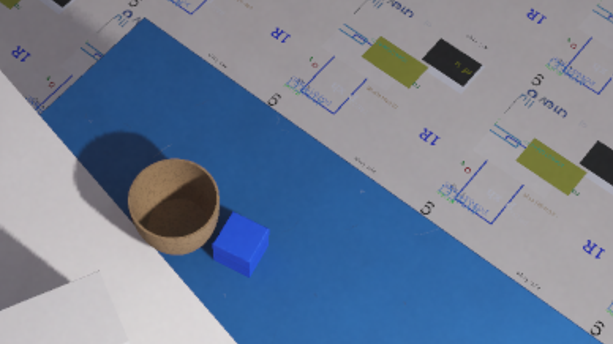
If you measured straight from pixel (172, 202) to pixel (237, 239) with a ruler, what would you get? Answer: 7.8 cm.
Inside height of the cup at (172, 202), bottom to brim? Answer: 5.1 cm.
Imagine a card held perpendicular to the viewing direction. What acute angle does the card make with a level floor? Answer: 29°.
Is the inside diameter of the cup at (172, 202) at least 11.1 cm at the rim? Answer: No.
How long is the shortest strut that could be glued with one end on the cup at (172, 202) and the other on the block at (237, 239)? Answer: 0.6 cm.
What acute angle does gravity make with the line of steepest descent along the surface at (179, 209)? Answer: 90°.
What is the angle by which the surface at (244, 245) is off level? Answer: 0°.
